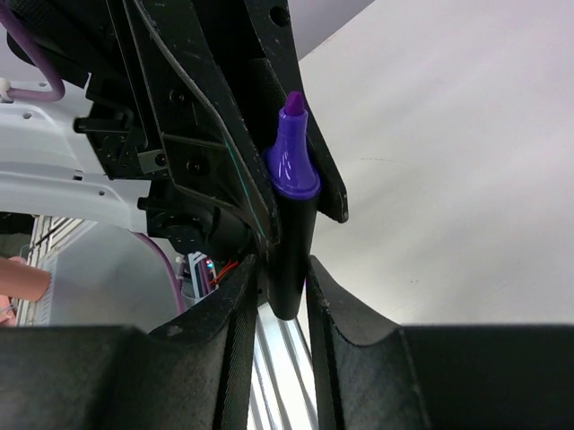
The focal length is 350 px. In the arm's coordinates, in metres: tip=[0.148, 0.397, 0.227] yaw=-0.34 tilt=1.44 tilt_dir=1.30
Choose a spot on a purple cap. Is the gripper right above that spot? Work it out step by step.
Purple cap: pixel (293, 175)
Spot straight below the gripper: (406, 350)
Offset right in the picture ≈ 0.032 m, after correcting for the viewing angle (in raw pixels, the point is left of the landing spot)
Offset up in the picture ≈ 0.002 m
Picture right, in the arm's axes = (cos(yaw), sin(yaw)) = (cos(-0.34), sin(-0.34)) = (0.943, -0.333)
Picture up, in the arm's axes = (-sin(yaw), cos(yaw)) = (0.333, 0.943)
Move = offset right × picture right + offset up × picture up = 0.032 × (0.943, -0.333) + 0.002 × (0.333, 0.943) = (0.031, -0.009) m
Target = tip + move = (0.148, 0.397) + (0.031, -0.009) = (0.179, 0.388) m
Distance to move = √(0.031² + (-0.009)²) = 0.032 m
Lined up (within 0.02 m)? 0.032 ≥ 0.02, so no
